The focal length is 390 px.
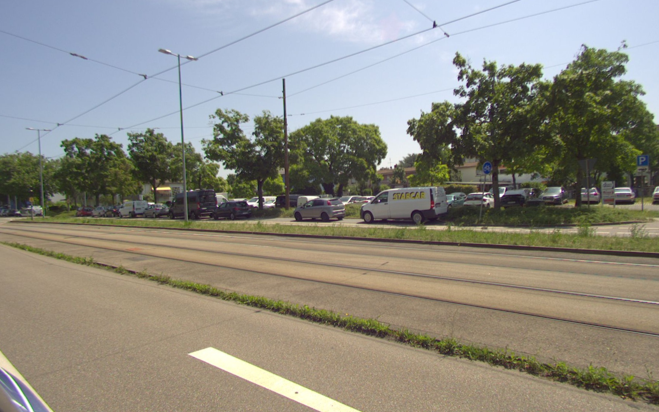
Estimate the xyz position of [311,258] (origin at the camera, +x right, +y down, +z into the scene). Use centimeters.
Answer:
(-44, 122, 925)

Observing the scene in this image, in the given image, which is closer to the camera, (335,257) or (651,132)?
(335,257)

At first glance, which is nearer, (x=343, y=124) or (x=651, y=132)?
(x=651, y=132)

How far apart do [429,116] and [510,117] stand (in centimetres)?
408

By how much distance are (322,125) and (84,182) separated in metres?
38.8

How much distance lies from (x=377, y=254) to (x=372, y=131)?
51421 mm

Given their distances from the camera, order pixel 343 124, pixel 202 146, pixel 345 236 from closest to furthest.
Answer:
pixel 345 236, pixel 202 146, pixel 343 124

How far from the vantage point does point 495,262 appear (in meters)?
7.74

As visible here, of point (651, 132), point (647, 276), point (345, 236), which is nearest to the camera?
point (647, 276)

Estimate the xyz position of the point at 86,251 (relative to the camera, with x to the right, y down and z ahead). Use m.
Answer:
(-7.78, 1.41, 12.42)

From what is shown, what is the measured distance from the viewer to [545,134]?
2097cm

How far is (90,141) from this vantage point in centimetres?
5826

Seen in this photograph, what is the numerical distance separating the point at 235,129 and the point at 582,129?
2610cm

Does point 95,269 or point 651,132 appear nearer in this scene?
point 95,269

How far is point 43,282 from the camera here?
765 cm

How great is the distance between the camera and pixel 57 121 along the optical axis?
19917 millimetres

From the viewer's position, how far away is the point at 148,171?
45276mm

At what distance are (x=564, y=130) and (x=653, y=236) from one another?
50.4 ft

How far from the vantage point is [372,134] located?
57.5 meters

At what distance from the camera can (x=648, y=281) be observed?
582 centimetres

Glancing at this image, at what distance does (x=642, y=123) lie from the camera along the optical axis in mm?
41211

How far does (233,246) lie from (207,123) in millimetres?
24392

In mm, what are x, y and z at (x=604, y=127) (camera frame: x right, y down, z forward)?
(16300, -4529, 22965)
